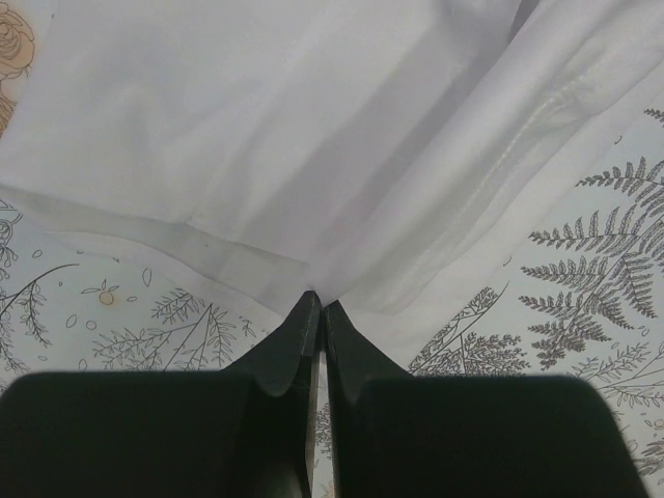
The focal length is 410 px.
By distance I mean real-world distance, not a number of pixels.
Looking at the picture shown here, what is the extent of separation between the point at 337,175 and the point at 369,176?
13 mm

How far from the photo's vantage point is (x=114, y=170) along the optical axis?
161mm

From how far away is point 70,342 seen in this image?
239 mm

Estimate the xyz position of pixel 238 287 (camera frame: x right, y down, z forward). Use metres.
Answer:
(-0.046, 0.019, 0.219)

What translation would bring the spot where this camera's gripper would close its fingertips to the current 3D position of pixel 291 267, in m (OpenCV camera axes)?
(-0.014, -0.011, 0.042)

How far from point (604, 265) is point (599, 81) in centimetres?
10.7

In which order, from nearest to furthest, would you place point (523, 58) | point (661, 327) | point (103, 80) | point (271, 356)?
point (271, 356)
point (523, 58)
point (103, 80)
point (661, 327)

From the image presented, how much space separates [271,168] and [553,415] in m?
0.147

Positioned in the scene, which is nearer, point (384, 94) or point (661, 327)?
point (384, 94)

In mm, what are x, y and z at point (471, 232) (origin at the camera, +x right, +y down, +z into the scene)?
(60, -8, 165)

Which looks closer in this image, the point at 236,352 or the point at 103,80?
the point at 103,80

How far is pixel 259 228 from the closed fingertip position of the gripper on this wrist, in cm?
5.1

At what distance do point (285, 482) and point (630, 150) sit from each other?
0.210m

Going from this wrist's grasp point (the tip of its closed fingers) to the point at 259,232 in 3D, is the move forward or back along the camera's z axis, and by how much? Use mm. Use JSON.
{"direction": "forward", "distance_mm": 35}

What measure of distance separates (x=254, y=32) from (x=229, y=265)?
11.2cm

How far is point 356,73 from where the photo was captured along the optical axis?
0.149 meters

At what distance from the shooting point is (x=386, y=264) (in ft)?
0.561

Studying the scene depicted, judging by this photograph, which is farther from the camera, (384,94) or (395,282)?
(395,282)

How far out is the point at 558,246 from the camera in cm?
20.6

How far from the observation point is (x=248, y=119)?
157mm

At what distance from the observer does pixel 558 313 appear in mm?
221

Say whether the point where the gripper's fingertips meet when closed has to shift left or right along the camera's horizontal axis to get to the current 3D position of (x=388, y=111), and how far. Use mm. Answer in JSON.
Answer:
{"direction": "right", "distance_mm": 26}

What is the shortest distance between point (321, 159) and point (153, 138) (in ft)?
0.218

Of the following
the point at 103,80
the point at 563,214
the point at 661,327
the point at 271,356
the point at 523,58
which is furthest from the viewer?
the point at 661,327

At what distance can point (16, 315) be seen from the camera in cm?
23.2

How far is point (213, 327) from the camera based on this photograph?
231 mm

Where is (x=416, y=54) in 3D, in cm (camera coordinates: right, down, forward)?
(3.4, -7.3, 14.9)
